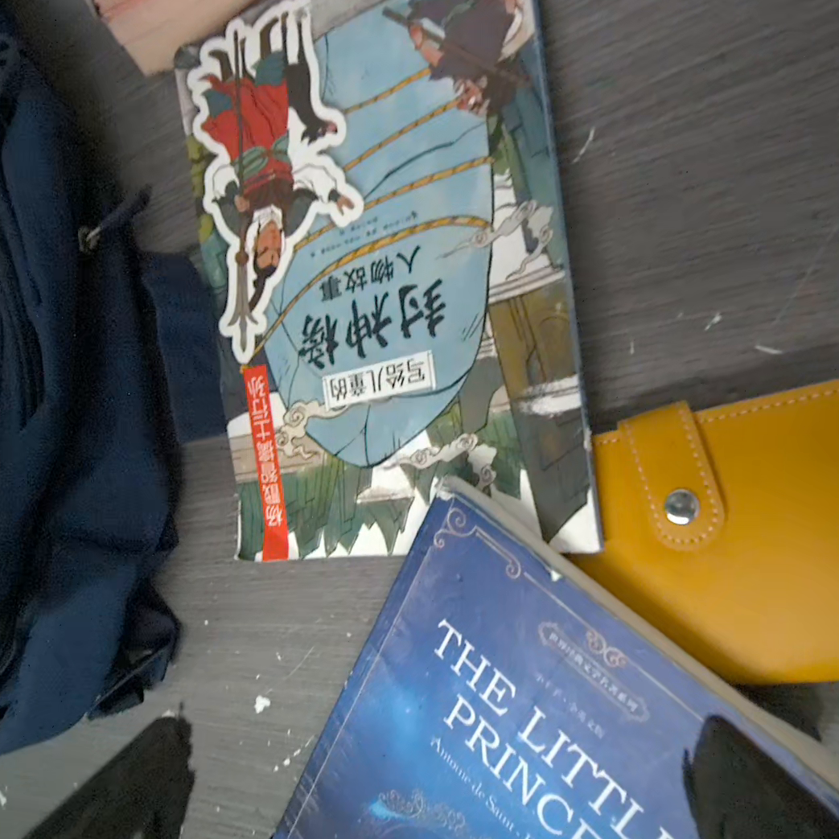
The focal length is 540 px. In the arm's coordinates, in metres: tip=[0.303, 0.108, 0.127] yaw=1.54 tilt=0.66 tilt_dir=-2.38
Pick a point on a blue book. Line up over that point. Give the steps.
Blue book: at (490, 788)
Where the gripper would land: (582, 589)
Gap right in the image ≈ -0.035 m
Gap up in the image ≈ -0.076 m
Image right, in the arm's axes = (cos(yaw), sin(yaw)) = (cos(1.54), sin(1.54)) = (0.031, 1.000)
Image up, in the arm's axes = (-sin(yaw), cos(yaw)) = (-1.000, 0.031)
Move = gap right × image right + gap up × image up = -0.035 × (0.031, 1.000) + (-0.076) × (-1.000, 0.031) = (0.075, -0.037) m
New position = tip + move = (0.303, 0.108) + (0.075, -0.037) = (0.378, 0.071) m
Distance to move = √(0.075² + (-0.037)²) = 0.084 m
Lined up before moving (within 0.02 m)? 0.084 ≥ 0.02, so no
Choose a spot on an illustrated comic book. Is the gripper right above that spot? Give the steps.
Illustrated comic book: at (383, 252)
Where the gripper would land: (582, 589)
Gap right in the image ≈ -0.086 m
Gap up in the image ≈ 0.115 m
Image right, in the arm's axes = (cos(yaw), sin(yaw)) = (cos(1.54), sin(1.54)) = (0.031, 1.000)
Image up, in the arm's axes = (-sin(yaw), cos(yaw)) = (-1.000, 0.031)
Move = gap right × image right + gap up × image up = -0.086 × (0.031, 1.000) + 0.115 × (-1.000, 0.031) = (-0.118, -0.082) m
New position = tip + move = (0.303, 0.108) + (-0.118, -0.082) = (0.185, 0.026) m
Distance to move = √((-0.118)² + (-0.082)²) = 0.144 m
Lined up (within 0.02 m)? 0.144 ≥ 0.02, so no
